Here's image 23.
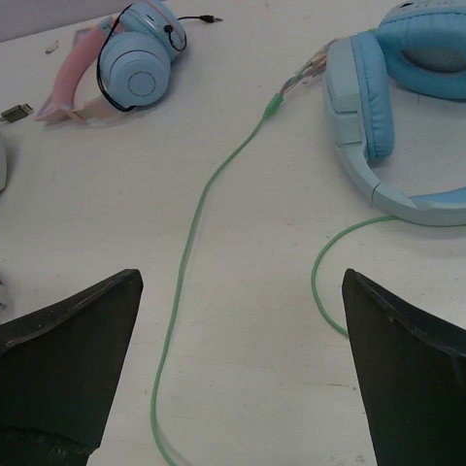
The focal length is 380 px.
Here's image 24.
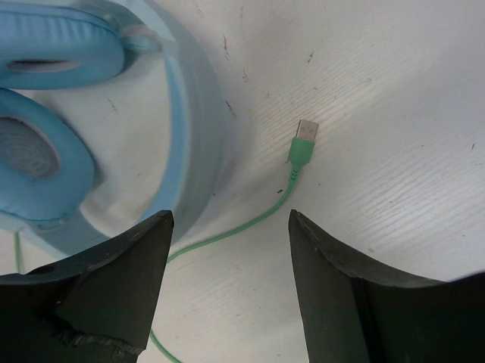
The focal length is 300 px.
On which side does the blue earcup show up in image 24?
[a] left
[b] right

a

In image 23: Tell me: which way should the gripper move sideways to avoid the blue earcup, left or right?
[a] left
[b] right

a

